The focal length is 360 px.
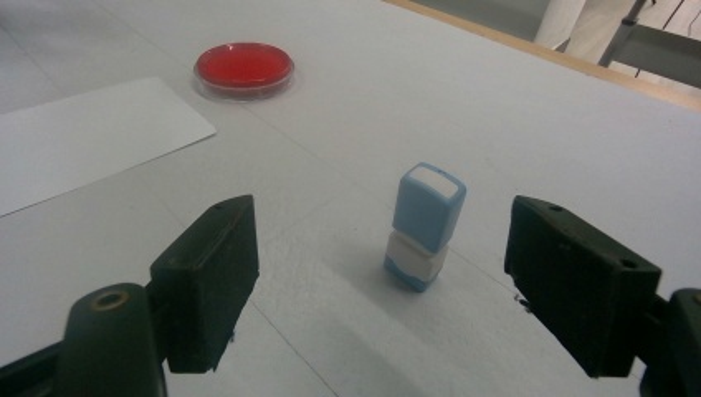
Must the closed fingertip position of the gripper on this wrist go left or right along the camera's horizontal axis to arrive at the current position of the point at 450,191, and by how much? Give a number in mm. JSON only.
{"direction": "right", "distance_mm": 29}

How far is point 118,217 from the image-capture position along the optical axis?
0.620ft

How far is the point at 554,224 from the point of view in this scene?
80 millimetres

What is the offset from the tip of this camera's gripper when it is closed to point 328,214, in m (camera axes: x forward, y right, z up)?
(0.089, -0.021, -0.003)

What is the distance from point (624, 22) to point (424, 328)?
1712 millimetres

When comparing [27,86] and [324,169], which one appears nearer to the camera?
[324,169]

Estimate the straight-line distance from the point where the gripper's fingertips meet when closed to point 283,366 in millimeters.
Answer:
76

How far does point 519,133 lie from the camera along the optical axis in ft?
0.904

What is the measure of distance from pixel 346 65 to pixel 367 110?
80 mm

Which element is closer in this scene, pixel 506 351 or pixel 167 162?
pixel 506 351

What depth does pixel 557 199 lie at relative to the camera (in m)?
0.225

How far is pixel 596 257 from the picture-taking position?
2.70 inches

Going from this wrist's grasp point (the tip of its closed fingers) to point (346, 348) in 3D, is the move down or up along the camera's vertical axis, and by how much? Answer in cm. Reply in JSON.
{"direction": "down", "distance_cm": 5.6}

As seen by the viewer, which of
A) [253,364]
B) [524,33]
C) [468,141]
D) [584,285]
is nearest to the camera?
[584,285]

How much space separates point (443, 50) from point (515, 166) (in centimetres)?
19.0

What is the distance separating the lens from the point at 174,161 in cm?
22.4

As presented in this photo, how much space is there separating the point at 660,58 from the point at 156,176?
184.2 cm

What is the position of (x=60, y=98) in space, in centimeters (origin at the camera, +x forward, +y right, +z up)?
(26.4, -21.5, 7.4)

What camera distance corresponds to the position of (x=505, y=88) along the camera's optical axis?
1.075 feet

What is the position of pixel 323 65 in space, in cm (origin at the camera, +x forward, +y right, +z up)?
(33.3, -2.5, 12.3)

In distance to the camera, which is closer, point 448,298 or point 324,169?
point 448,298

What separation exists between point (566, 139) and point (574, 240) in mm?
240

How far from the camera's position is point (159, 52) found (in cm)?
33.0

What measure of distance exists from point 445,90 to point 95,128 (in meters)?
0.271

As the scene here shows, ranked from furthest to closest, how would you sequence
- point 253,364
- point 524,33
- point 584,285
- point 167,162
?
point 524,33 → point 167,162 → point 253,364 → point 584,285

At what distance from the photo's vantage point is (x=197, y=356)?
66mm

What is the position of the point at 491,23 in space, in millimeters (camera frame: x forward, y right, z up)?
(1542, 613, 751)
